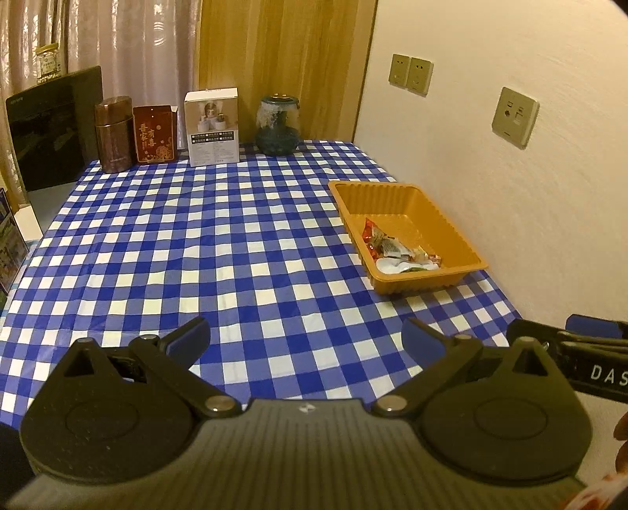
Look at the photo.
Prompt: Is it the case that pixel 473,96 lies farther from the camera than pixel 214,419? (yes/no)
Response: yes

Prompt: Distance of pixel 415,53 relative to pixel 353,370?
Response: roughly 0.705 m

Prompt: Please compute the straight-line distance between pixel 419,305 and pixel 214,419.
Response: roughly 0.411 m

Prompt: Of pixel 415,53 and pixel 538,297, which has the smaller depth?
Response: pixel 538,297

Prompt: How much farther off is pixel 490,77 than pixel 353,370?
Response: roughly 0.069 m

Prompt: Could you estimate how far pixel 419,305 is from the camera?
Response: roughly 0.414 m

